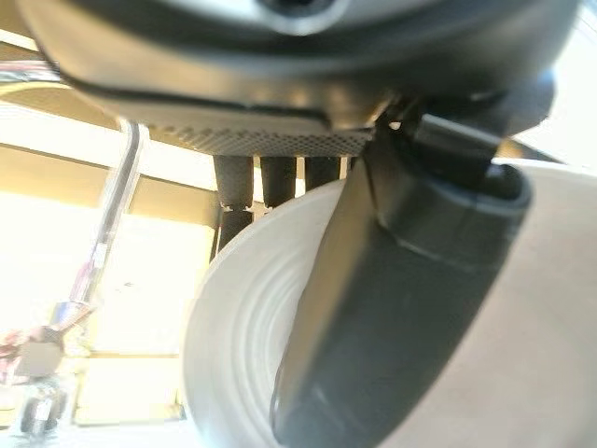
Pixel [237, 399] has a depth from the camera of 0.130 meters.
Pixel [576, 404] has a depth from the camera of 0.150 meters.
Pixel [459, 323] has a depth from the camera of 0.064 meters.
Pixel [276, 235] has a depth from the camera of 0.107 meters.
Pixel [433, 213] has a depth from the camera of 0.052 meters.
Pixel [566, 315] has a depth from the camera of 0.134 meters.
